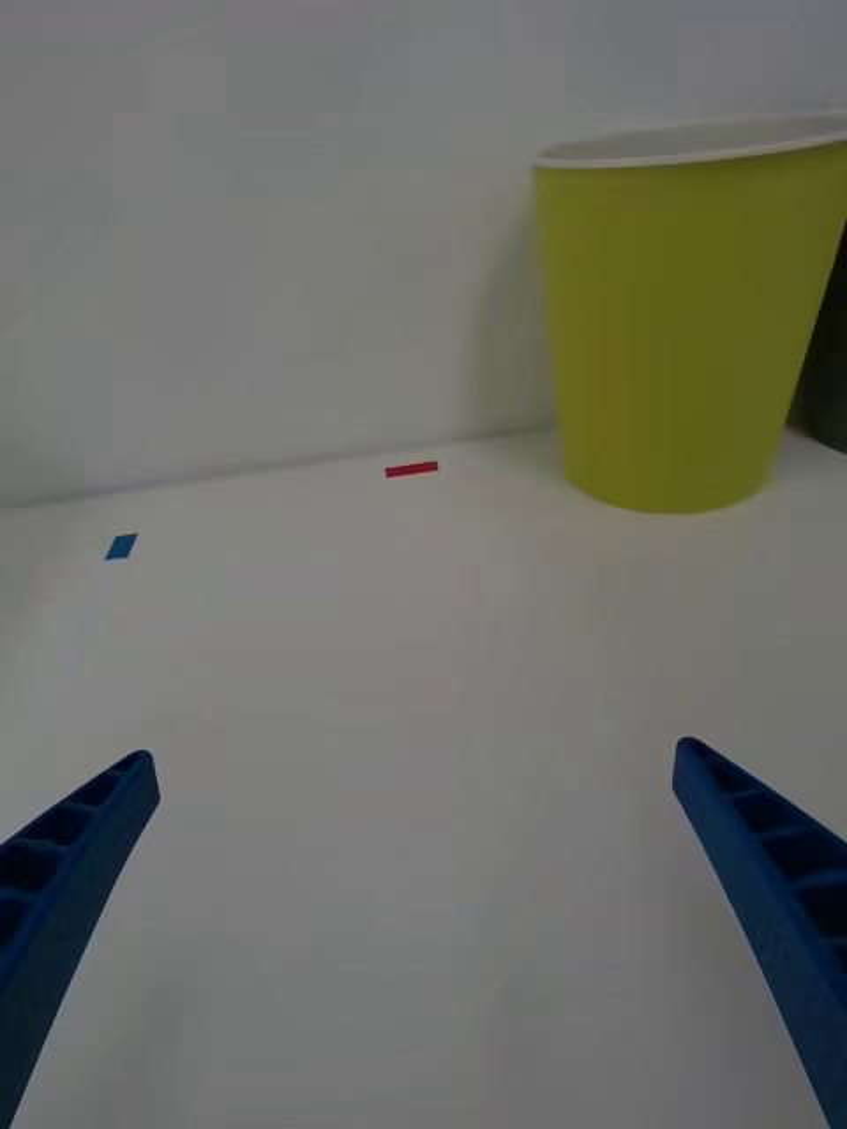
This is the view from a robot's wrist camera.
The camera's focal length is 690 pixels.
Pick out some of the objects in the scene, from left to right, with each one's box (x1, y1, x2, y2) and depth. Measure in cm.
1. blue tape piece: [106, 533, 138, 561]; 54.5 cm
2. red tape piece: [385, 460, 439, 478]; 59.9 cm
3. yellow-green paper cup: [535, 113, 847, 512]; 38.8 cm

